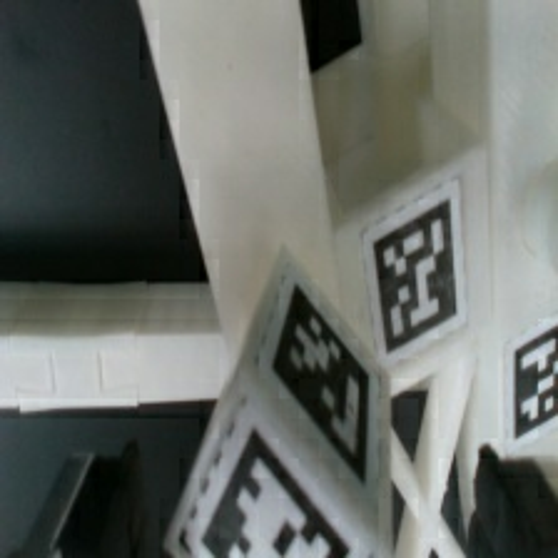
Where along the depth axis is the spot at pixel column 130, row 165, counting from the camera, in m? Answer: The camera is 0.182 metres from the spot at pixel column 130, row 165.
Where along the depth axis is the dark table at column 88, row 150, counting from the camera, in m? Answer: The camera is 0.178 metres from the dark table at column 88, row 150.
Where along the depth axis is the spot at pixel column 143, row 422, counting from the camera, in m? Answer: The camera is 0.215 metres from the spot at pixel column 143, row 422.
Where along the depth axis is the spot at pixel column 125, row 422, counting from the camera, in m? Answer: The camera is 0.213 metres from the spot at pixel column 125, row 422.
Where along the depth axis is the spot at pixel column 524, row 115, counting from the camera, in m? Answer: The camera is 0.097 metres from the spot at pixel column 524, row 115.
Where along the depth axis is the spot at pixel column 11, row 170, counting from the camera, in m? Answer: The camera is 0.175 metres from the spot at pixel column 11, row 170.
